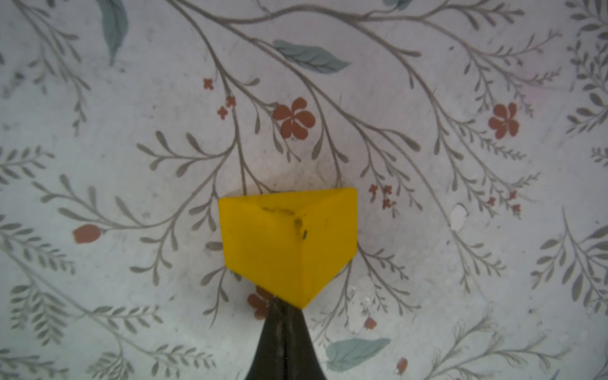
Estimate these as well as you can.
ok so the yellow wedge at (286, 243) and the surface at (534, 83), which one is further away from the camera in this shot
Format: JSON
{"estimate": "surface at (534, 83)"}
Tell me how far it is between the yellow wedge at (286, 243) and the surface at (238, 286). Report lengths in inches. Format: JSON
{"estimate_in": 1.7}
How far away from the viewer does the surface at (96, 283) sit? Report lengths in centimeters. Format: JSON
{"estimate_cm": 9.1}
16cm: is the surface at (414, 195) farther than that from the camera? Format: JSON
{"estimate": false}
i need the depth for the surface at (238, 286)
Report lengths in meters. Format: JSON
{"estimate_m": 0.095}
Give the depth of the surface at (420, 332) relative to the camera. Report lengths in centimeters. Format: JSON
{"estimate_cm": 10.5}
